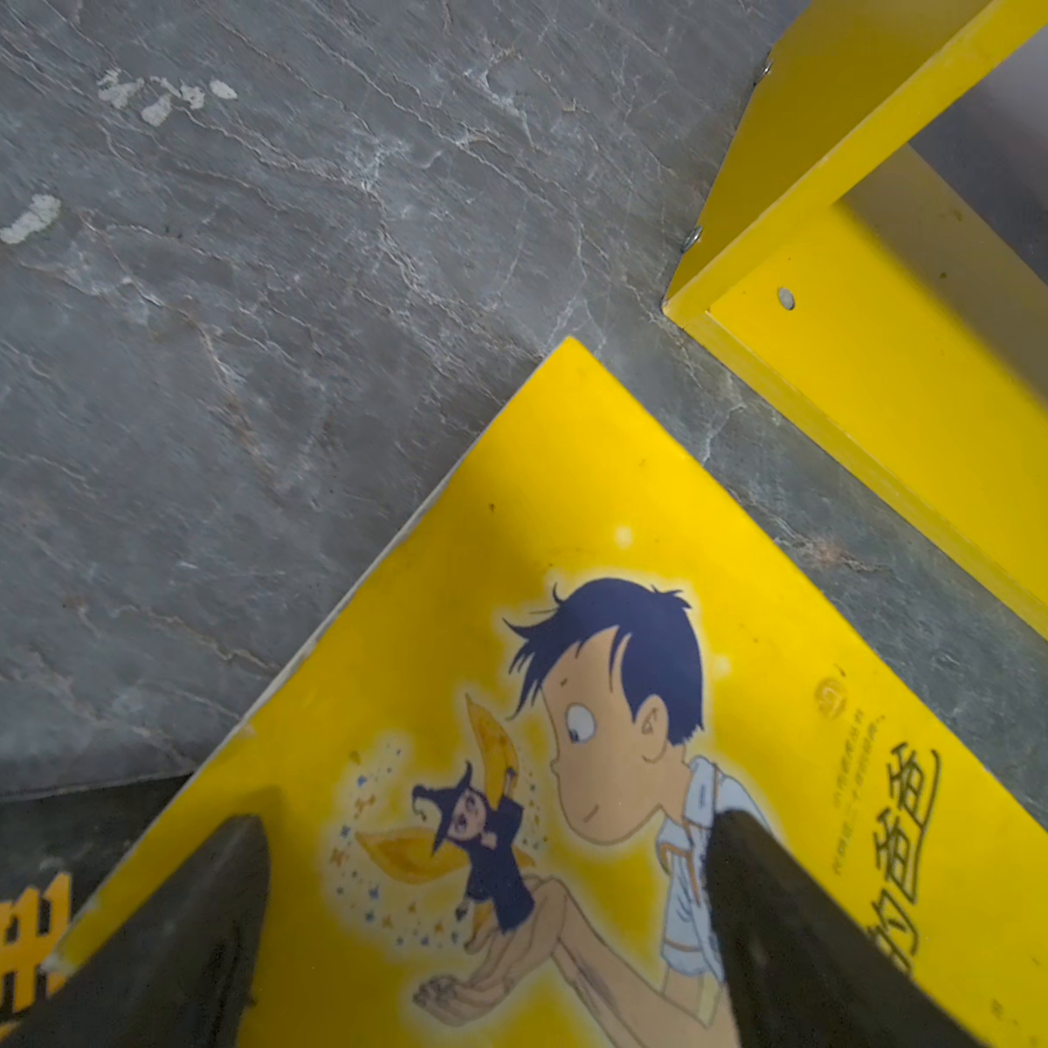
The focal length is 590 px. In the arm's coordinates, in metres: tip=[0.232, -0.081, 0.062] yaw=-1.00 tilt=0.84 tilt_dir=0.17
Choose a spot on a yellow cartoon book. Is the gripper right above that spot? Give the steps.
Yellow cartoon book: at (582, 674)
Going straight down, the gripper lands at: (431, 836)
Offset right in the image: about 0.034 m
Offset up in the image: about 0.028 m
Image right, in the arm's axes = (cos(yaw), sin(yaw)) = (cos(-1.00), sin(-1.00)) = (0.540, -0.841)
Image up, in the arm's axes = (-sin(yaw), cos(yaw)) = (0.841, 0.540)
Move = offset right * image right + offset up * image up = 0.034 * (0.540, -0.841) + 0.028 * (0.841, 0.540) = (0.042, -0.013) m
New position = tip + move = (0.232, -0.081) + (0.042, -0.013) = (0.274, -0.094) m
Length of the move = sqrt(0.042^2 + (-0.013)^2) = 0.044 m
Lined up (within 0.02 m)? 0.044 >= 0.02, so no
